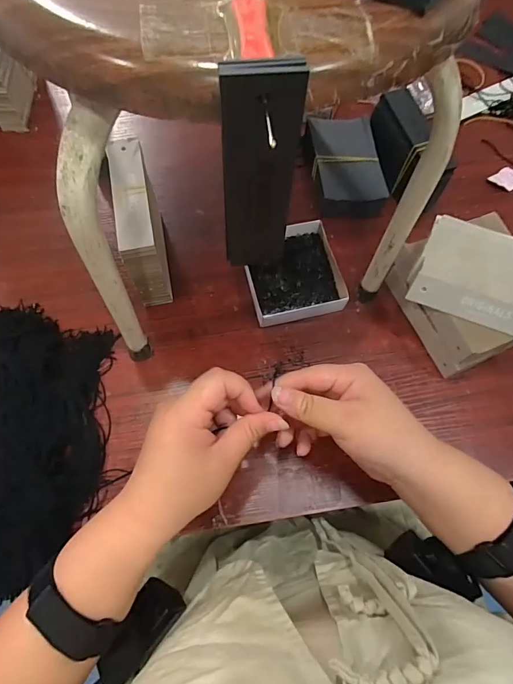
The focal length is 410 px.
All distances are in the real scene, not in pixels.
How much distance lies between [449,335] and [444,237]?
0.09m

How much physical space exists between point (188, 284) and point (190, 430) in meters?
0.24

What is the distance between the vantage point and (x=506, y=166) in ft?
1.77

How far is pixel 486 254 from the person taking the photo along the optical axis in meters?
0.38

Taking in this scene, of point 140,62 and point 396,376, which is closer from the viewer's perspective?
point 140,62

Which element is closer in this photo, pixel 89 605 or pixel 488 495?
pixel 89 605

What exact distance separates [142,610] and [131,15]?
359 mm

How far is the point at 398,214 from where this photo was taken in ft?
1.12

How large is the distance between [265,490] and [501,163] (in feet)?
1.68

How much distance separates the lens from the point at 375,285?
43.0 centimetres

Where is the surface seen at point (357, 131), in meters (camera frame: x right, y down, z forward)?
(0.127, -0.266, 0.519)

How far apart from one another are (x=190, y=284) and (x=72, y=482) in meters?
0.24

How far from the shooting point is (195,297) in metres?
0.46

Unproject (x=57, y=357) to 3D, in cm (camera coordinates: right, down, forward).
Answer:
(-20.2, 1.6, 40.9)

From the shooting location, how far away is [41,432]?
377 millimetres

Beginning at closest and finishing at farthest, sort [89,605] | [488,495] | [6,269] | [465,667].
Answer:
[465,667] < [89,605] < [488,495] < [6,269]

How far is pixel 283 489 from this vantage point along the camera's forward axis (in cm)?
39.2

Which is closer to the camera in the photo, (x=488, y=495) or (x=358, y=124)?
(x=488, y=495)

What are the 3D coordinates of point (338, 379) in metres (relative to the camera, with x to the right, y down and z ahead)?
(0.061, 0.028, 0.308)

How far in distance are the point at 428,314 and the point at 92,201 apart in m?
0.34

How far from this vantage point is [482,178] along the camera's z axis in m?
0.53

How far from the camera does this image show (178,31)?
0.577ft

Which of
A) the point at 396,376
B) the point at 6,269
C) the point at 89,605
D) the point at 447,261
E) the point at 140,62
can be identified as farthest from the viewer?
the point at 6,269
